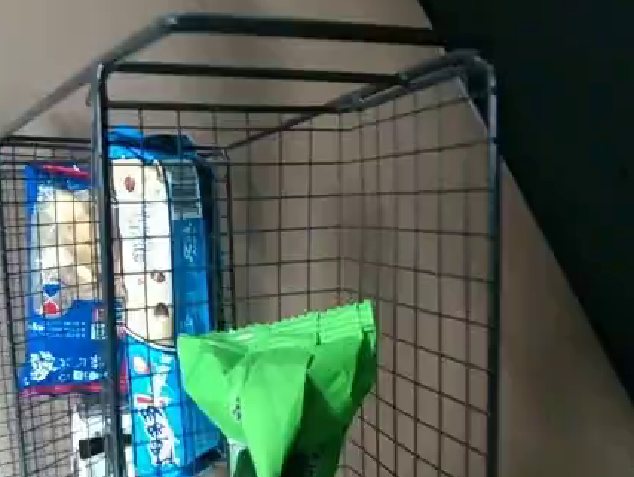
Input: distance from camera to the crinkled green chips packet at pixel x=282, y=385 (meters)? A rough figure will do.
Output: Maybe 0.14 m.
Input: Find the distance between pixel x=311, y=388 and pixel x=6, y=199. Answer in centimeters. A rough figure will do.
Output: approx 45 cm
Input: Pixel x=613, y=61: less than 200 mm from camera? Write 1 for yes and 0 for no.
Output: 0
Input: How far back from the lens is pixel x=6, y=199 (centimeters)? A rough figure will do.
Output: 50 cm, roughly.
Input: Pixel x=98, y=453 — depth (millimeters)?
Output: It's 477 mm away.
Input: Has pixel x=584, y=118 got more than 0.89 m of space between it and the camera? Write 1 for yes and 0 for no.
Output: 0
